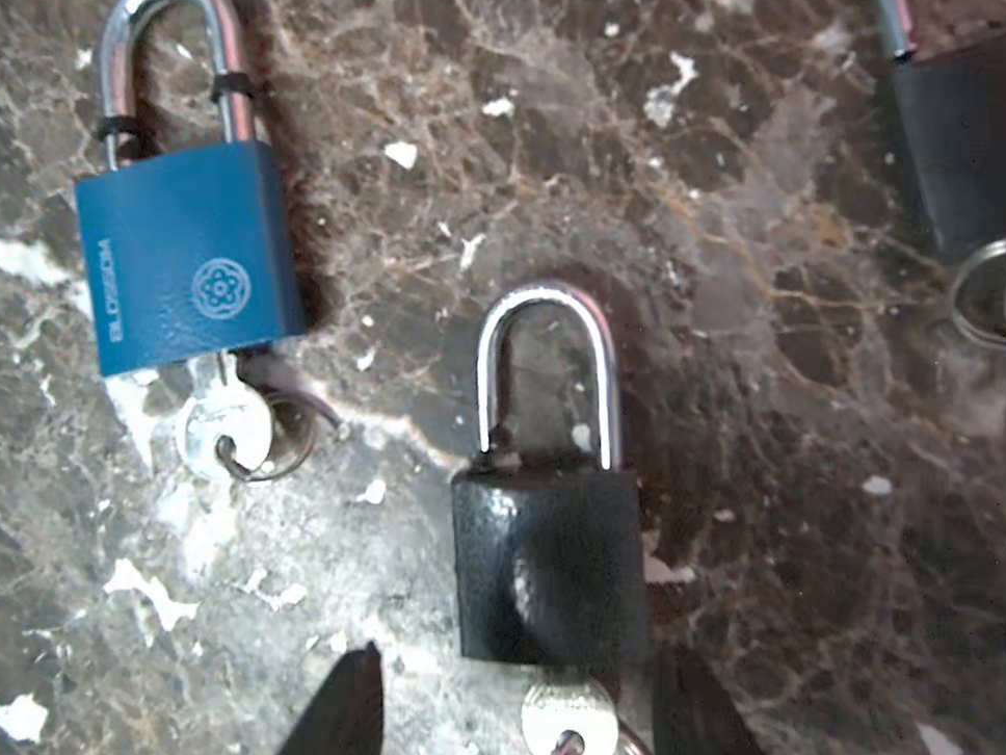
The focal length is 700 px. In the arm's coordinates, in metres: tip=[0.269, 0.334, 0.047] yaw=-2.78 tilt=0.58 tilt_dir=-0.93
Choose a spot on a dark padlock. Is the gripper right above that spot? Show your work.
Dark padlock: at (545, 522)
Spot straight below the gripper: (526, 633)
Error right in the image ≈ 0.004 m
Error up in the image ≈ 0.016 m
Image right, in the arm's axes = (cos(yaw), sin(yaw)) = (cos(-2.78), sin(-2.78)) = (-0.935, -0.354)
Image up, in the arm's axes = (-sin(yaw), cos(yaw)) = (0.354, -0.935)
Move = error right * image right + error up * image up = 0.004 * (-0.935, -0.354) + 0.016 * (0.354, -0.935) = (0.002, -0.016) m
New position = tip + move = (0.269, 0.334) + (0.002, -0.016) = (0.271, 0.318) m
Distance to move = sqrt(0.002^2 + (-0.016)^2) = 0.016 m
Lined up (within 0.02 m)? 0.016 < 0.02, so yes
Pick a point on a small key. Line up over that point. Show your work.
Small key: at (572, 704)
Spot straight below the gripper: (526, 633)
Error right in the image ≈ 0.006 m
Error up in the image ≈ -0.016 m
Image right, in the arm's axes = (cos(yaw), sin(yaw)) = (cos(-2.78), sin(-2.78)) = (-0.935, -0.354)
Image up, in the arm's axes = (-sin(yaw), cos(yaw)) = (0.354, -0.935)
Move = error right * image right + error up * image up = 0.006 * (-0.935, -0.354) + (-0.016) * (0.354, -0.935) = (-0.011, 0.013) m
New position = tip + move = (0.269, 0.334) + (-0.011, 0.013) = (0.258, 0.347) m
Distance to move = sqrt((-0.011)^2 + 0.013^2) = 0.017 m
Lined up to begin with (within 0.02 m)? 0.017 < 0.02, so yes
